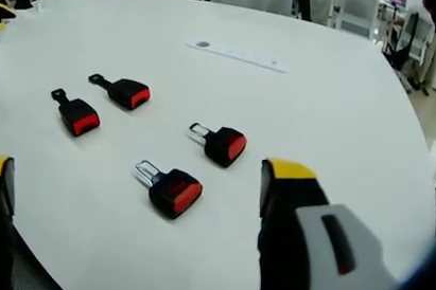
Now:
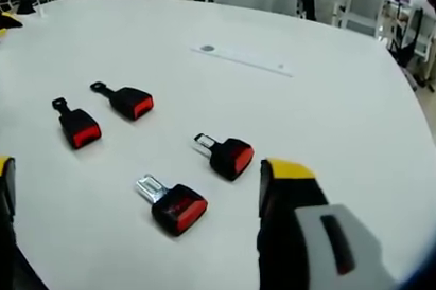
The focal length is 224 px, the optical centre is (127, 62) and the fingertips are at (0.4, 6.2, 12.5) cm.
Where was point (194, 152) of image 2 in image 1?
[189, 140]
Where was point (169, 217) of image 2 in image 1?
[165, 199]
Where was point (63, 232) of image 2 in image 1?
[63, 216]
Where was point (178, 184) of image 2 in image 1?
[174, 169]
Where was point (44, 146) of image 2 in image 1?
[43, 135]
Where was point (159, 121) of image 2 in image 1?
[156, 110]
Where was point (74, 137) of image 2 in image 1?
[74, 125]
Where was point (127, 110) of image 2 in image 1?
[125, 100]
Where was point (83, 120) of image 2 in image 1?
[82, 109]
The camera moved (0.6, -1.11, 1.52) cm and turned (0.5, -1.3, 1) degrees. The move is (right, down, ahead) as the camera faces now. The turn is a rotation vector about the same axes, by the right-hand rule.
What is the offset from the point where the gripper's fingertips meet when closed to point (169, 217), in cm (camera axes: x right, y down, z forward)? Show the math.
In image 1: (165, 199)
Lens distortion: too large to triangulate
Estimated depth ≈ 18.5 cm
Right of the camera ≈ 4.2 cm
Down from the camera ≈ 15.7 cm
From the fingertips = (right, down, depth) − fingertips = (4.2, 15.7, 18.5) − (0.4, 6.2, 12.5) = (3.8, 9.5, 6.0) cm
Would closing now pinch that exact spot? no
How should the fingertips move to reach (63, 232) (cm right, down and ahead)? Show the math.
In image 1: (63, 216)
Lens distortion: too large to triangulate
Estimated depth ≈ 19.6 cm
Right of the camera ≈ -7.5 cm
Down from the camera ≈ 19.7 cm
From the fingertips = (right, down, depth) − fingertips = (-7.5, 19.7, 19.6) − (0.4, 6.2, 12.5) = (-7.9, 13.5, 7.1) cm
Would closing now pinch that exact spot? no
